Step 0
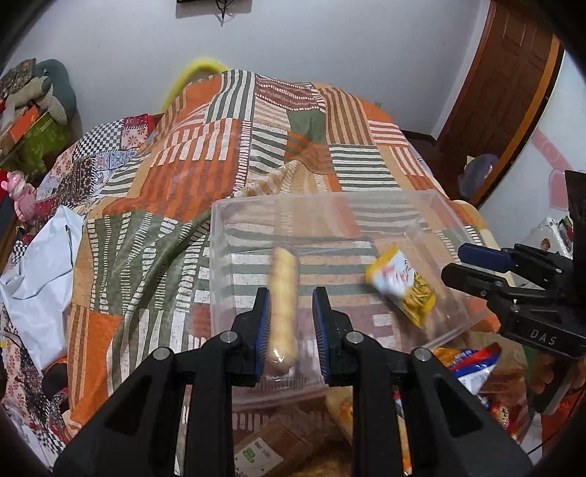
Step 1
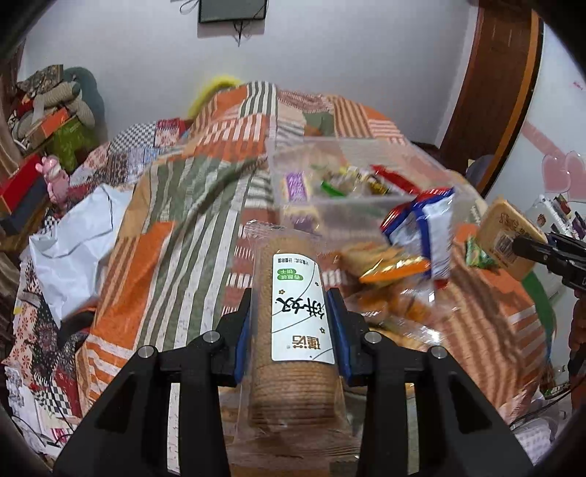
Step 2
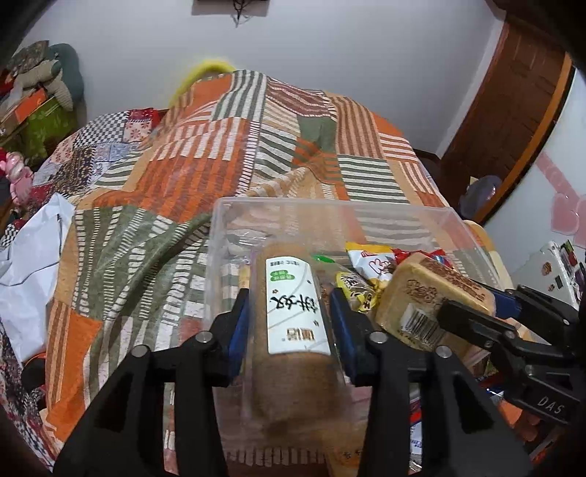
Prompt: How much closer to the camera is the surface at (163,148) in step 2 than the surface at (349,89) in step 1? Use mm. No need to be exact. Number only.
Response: 1059

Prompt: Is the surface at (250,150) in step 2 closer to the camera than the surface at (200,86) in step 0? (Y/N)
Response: Y

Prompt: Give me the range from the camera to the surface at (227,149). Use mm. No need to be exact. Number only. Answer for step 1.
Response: 434

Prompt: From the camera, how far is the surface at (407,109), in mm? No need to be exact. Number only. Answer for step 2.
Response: 1437

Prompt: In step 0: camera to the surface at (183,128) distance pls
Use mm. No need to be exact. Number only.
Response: 389

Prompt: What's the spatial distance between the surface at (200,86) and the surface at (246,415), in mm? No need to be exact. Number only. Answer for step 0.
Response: 714

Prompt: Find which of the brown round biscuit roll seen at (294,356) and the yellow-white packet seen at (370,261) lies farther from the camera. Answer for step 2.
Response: yellow-white packet

